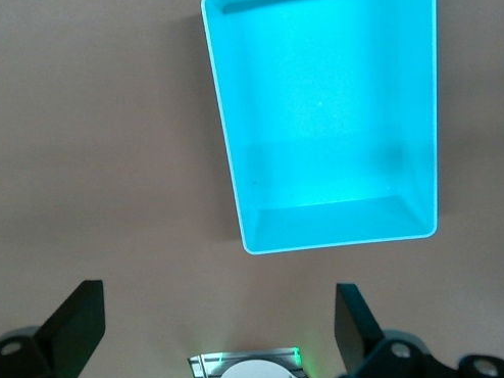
> Please give the horizontal and the vertical move that line up the jaws with the turquoise bin at (324,57).
A) left: 114 mm; up: 134 mm B) right: 114 mm; up: 134 mm C) left: 114 mm; down: 134 mm D) right: 114 mm; down: 134 mm
B
> Report the distance the turquoise bin at (324,57) lies ahead of the fingertips along the gripper's heading.
A) 660 mm B) 372 mm C) 210 mm D) 118 mm
B
